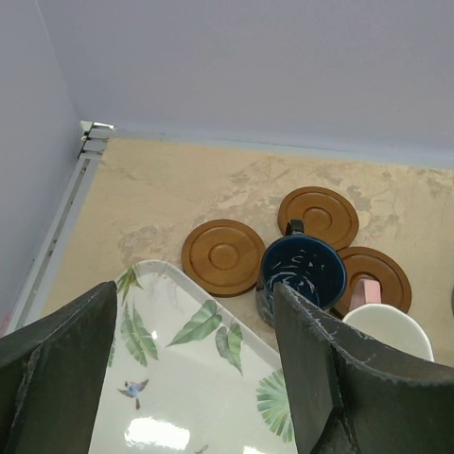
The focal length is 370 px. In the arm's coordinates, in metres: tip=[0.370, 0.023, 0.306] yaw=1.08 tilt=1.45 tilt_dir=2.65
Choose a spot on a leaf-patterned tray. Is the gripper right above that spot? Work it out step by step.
Leaf-patterned tray: at (194, 383)
Spot straight below the gripper: (206, 409)
Gap right in the image ≈ -0.013 m
Gap up in the image ≈ 0.025 m
Image right, in the arm's axes = (cos(yaw), sin(yaw)) = (cos(1.08), sin(1.08)) = (0.471, 0.882)
Image up, in the arm's axes = (-sin(yaw), cos(yaw)) = (-0.882, 0.471)
Move = gap right × image right + gap up × image up = -0.013 × (0.471, 0.882) + 0.025 × (-0.882, 0.471) = (-0.028, 0.000) m
New position = tip + move = (0.370, 0.023) + (-0.028, 0.000) = (0.342, 0.023) m
Length of the move = √((-0.028)² + 0.000²) = 0.028 m
Lined up (within 0.02 m)? 0.028 ≥ 0.02, so no
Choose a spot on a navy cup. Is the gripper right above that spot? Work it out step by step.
Navy cup: at (299, 260)
Spot straight below the gripper: (206, 409)
Gap right in the image ≈ 0.106 m
Gap up in the image ≈ 0.146 m
Image right, in the arm's axes = (cos(yaw), sin(yaw)) = (cos(1.08), sin(1.08)) = (0.471, 0.882)
Image up, in the arm's axes = (-sin(yaw), cos(yaw)) = (-0.882, 0.471)
Move = gap right × image right + gap up × image up = 0.106 × (0.471, 0.882) + 0.146 × (-0.882, 0.471) = (-0.079, 0.162) m
New position = tip + move = (0.370, 0.023) + (-0.079, 0.162) = (0.291, 0.185) m
Length of the move = √((-0.079)² + 0.162²) = 0.180 m
Lined up (within 0.02 m)? 0.180 ≥ 0.02, so no
